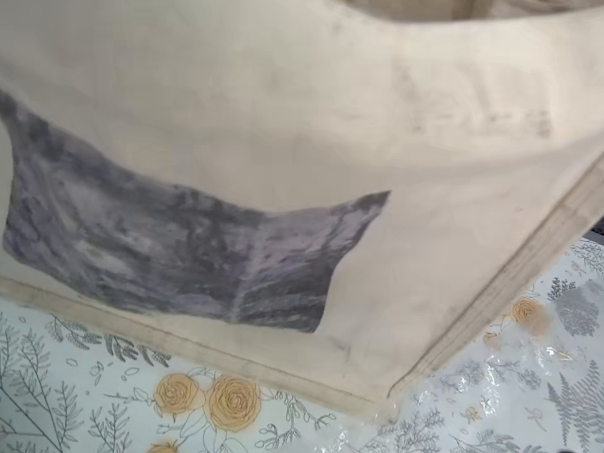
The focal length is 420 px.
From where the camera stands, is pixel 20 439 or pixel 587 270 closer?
pixel 20 439

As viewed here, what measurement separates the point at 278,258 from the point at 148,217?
1.61 inches

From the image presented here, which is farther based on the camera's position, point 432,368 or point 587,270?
point 587,270

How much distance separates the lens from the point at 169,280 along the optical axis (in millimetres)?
157

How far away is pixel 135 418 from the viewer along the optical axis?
0.944ft

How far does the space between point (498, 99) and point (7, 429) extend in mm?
324

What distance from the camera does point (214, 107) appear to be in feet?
0.298

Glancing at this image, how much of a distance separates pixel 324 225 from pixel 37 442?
25.9cm

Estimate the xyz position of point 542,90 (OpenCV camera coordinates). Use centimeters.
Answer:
(6.0, -3.2, 10.0)

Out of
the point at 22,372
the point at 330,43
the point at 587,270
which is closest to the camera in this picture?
the point at 330,43

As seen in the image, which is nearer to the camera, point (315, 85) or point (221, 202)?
point (315, 85)

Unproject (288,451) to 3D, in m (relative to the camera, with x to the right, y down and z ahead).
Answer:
(-0.008, 0.148, 0.292)

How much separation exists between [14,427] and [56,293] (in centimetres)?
8.0

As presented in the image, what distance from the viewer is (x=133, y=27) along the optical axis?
0.284 ft

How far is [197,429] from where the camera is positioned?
291mm

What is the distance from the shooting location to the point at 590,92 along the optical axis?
102mm

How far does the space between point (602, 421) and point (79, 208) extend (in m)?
0.427

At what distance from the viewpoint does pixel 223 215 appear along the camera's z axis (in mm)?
118

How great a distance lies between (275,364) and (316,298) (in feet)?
0.411

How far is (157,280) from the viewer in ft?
0.521

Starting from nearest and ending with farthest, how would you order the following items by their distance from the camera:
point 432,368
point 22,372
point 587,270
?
point 432,368 → point 22,372 → point 587,270

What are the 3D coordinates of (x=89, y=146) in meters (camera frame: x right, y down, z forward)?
(-0.053, -0.019, 0.111)

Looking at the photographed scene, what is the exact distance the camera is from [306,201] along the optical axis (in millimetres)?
109
